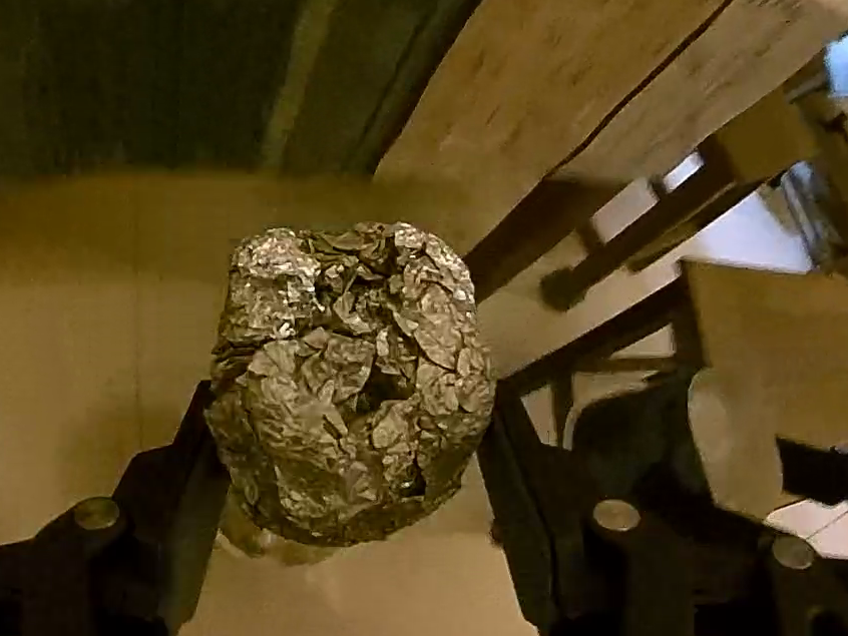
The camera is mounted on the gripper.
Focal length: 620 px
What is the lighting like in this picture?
Dim, with a warm yellowish tint.
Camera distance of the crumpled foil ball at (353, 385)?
9.6 cm
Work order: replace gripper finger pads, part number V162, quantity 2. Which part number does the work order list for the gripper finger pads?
V162
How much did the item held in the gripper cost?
The photo can't show that.
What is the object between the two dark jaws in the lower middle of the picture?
It is a crumpled ball of what looks like foil.
